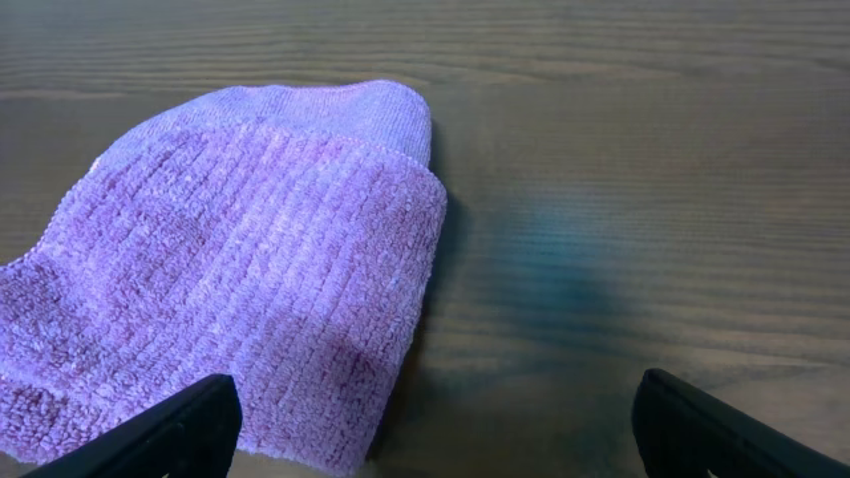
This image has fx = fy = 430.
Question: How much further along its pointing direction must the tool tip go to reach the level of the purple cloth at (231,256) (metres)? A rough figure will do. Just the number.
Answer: 0.07

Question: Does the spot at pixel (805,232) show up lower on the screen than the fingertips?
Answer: no

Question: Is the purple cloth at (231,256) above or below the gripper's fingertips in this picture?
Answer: above

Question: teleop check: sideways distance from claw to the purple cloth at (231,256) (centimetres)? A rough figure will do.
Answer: left: 7

